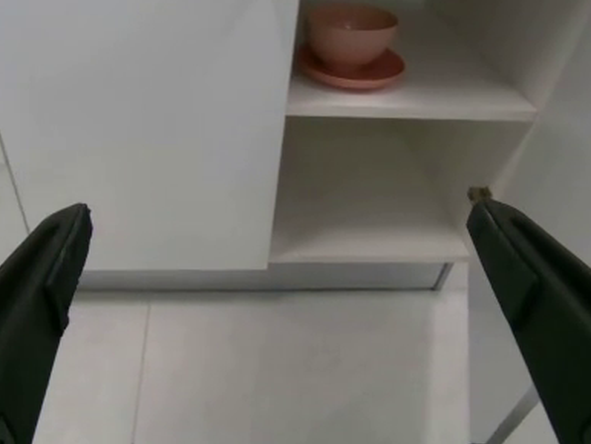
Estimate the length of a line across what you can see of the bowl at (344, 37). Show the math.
True size ≈ 12.4 cm
Endpoints: (308, 37), (392, 37)
Apparent size = 392 - 308 = 84 px
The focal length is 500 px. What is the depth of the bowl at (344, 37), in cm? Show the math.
Depth = focal length × true size / apparent size = 500 × 12.4 / 84 = 73.8 cm
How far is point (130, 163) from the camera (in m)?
0.710
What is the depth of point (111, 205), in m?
0.754
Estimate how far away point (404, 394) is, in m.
0.832
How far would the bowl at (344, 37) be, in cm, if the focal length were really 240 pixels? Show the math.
Depth = focal length × true size / apparent size = 240 × 12.4 / 84 = 35.4 cm
